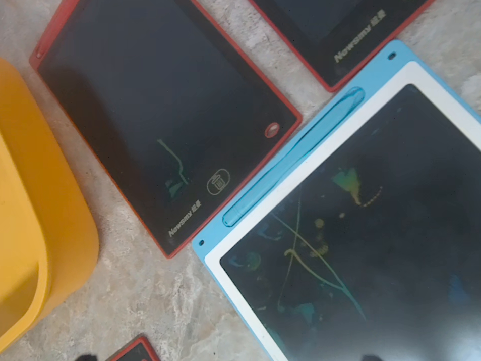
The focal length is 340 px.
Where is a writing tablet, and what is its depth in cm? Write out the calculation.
Location: (174, 108)
Opposite edges: (85, 140), (213, 22)
Apparent span = √((213 - 85)² + (140 - 22)²) = 174 px
Actual span ≈ 14.4 cm
Distance = focal length · actual span / apparent span = 340 · 14.4 / 174 = 28.1 cm
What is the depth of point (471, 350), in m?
0.20
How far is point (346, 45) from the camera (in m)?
0.21
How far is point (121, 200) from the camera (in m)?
0.29
